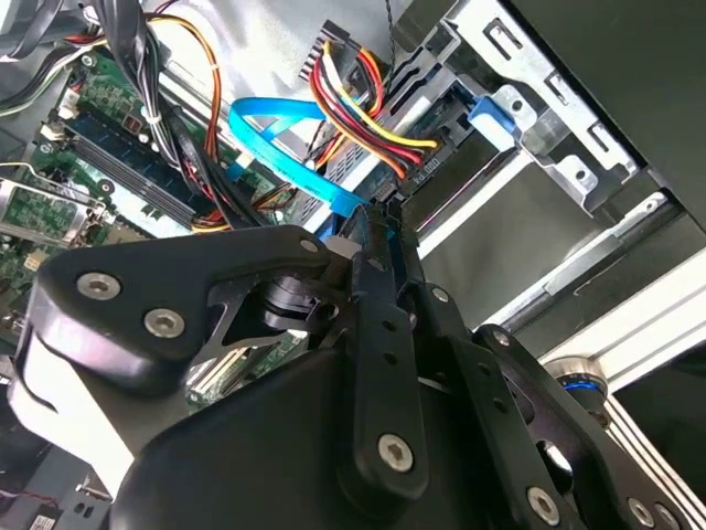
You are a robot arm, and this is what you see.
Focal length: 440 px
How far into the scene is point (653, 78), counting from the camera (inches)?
Somewhere near 5 in.
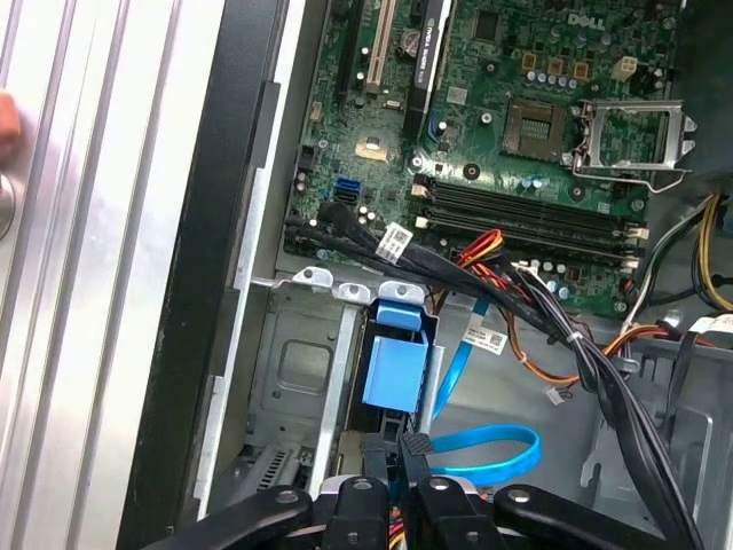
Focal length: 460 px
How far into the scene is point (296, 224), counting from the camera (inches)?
Somewhere near 11 in.
